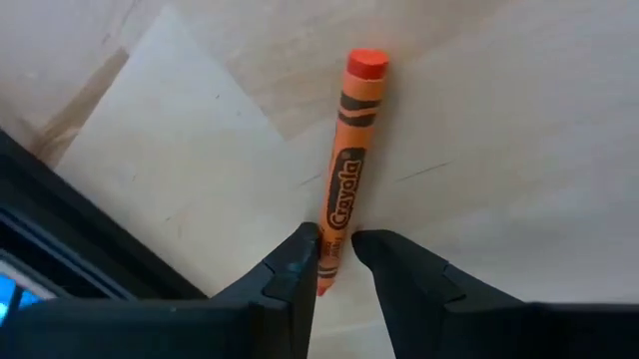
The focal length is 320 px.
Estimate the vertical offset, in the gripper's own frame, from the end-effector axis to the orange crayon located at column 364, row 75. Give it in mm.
54 up
